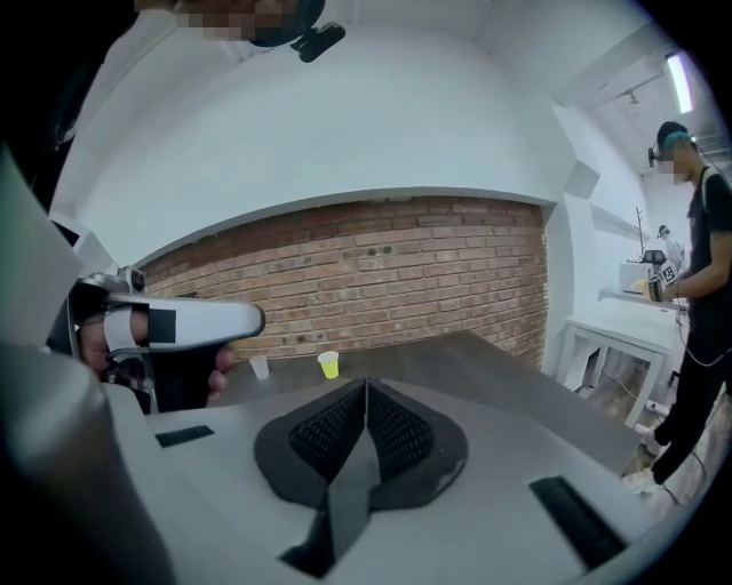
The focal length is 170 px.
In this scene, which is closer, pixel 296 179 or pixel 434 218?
pixel 296 179

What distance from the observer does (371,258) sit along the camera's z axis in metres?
0.742

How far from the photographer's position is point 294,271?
0.735 metres

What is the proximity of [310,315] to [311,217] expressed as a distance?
0.440 m

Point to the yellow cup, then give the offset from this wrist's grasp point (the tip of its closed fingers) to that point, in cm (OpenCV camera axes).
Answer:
(329, 365), offset (-11.5, 19.4, 45.6)

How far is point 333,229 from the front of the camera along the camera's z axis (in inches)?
28.41

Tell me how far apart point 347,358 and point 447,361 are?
0.402 meters

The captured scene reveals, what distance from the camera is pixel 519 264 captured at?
776mm

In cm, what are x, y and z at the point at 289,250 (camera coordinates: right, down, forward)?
(-33.7, -18.9, 72.4)

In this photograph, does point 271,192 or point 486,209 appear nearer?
point 271,192

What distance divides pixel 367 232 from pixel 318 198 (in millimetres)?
249

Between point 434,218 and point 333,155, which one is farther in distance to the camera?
point 434,218

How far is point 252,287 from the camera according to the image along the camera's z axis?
0.734 metres

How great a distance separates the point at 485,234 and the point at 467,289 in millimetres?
301

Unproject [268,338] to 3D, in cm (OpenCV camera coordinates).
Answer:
(-47.2, 22.2, 76.2)

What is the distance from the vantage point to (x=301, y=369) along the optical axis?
2.131ft

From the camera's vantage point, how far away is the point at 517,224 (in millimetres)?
752

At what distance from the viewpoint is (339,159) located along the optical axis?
56.7cm
